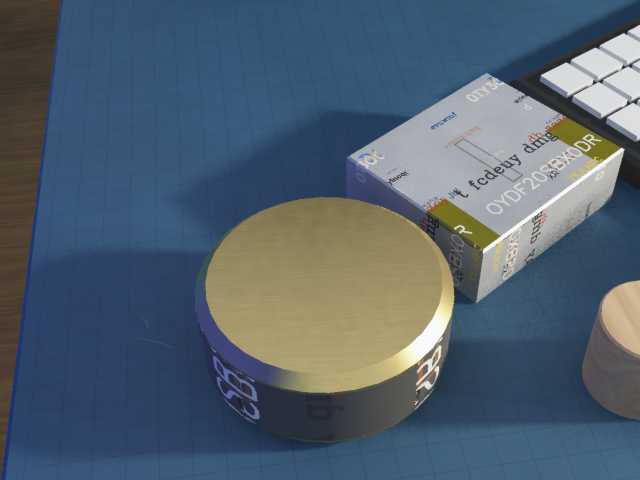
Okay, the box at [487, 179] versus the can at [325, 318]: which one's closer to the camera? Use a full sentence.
In this photo, of the box at [487, 179] and the can at [325, 318], the one closer to the camera is the can.
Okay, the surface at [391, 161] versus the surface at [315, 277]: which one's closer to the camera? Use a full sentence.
In this photo, of the surface at [391, 161] and the surface at [315, 277], the one closer to the camera is the surface at [315, 277].
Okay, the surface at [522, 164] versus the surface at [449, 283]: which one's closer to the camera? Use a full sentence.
In this photo, of the surface at [522, 164] and the surface at [449, 283], the one closer to the camera is the surface at [449, 283].
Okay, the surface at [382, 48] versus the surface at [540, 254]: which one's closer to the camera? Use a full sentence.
In this photo, of the surface at [382, 48] and the surface at [540, 254], the one closer to the camera is the surface at [540, 254].
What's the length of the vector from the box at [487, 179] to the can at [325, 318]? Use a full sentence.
Measured point to point, the box at [487, 179] and the can at [325, 318] are 3.7in apart.
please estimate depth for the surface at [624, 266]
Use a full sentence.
The distance between the lens and the surface at [624, 266] is 13.5in.
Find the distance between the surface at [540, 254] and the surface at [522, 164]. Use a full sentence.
A straight line from the surface at [540, 254] to the surface at [522, 164] would be 1.4in long.
